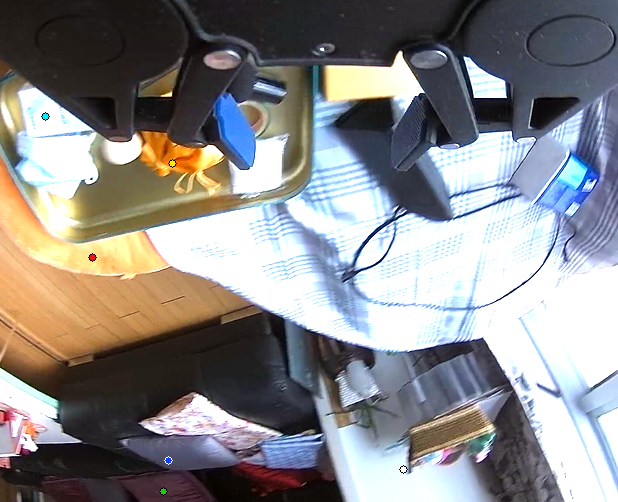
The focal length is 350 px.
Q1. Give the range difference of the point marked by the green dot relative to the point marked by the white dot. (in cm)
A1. 67.7 centimetres

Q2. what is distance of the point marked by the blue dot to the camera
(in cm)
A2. 109.9 centimetres

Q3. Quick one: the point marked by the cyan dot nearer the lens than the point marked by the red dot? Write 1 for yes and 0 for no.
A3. 1

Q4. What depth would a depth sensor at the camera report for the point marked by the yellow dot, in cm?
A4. 28.5 centimetres

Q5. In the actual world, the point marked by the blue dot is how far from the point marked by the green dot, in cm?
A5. 102.4 centimetres

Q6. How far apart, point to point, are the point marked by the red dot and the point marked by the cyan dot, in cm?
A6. 20.8 centimetres

